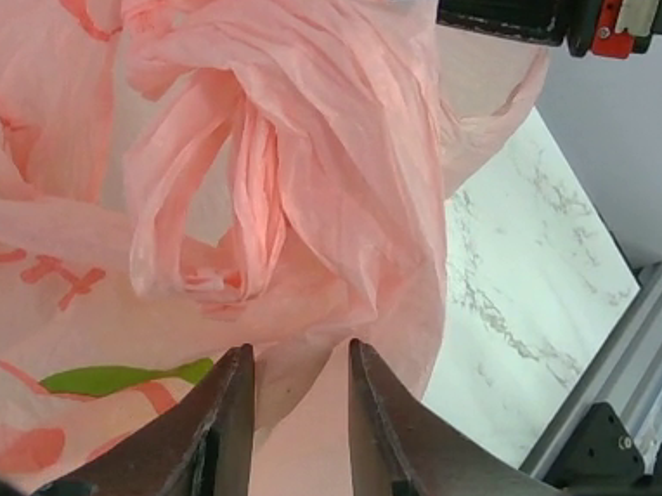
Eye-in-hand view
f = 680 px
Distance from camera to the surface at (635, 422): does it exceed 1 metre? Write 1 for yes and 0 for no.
0
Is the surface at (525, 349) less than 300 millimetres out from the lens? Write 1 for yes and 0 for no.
0
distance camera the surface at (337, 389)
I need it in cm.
It's 15.8 centimetres away.
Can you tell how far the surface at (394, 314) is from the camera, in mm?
149 millimetres from the camera.
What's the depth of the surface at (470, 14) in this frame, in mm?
Maybe 162 millimetres.
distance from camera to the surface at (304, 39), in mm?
Approximately 134 millimetres.
